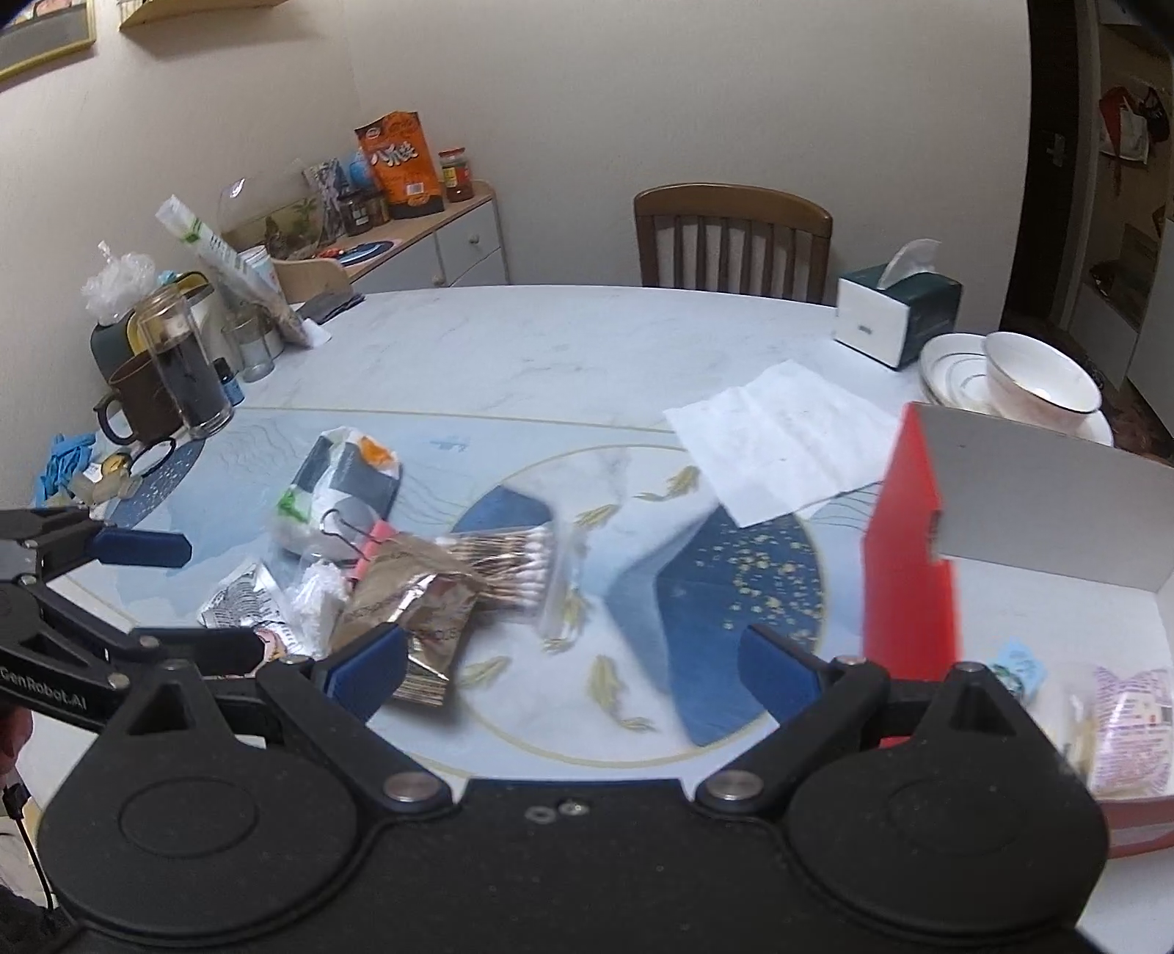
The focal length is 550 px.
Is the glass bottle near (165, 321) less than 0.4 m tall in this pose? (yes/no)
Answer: yes
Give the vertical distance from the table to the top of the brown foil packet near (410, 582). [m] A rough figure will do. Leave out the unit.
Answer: 0.06
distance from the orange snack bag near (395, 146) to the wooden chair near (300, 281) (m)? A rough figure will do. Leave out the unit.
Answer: 0.46
